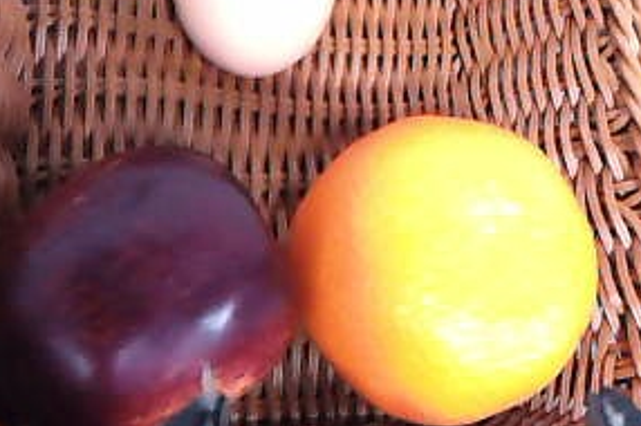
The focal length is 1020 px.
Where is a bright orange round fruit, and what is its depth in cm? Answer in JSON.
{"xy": [440, 241], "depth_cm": 23.3}
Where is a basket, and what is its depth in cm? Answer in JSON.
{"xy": [21, 54], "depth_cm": 26.3}
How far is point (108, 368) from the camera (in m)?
0.20
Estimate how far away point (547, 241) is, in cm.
24.3
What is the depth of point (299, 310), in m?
0.24
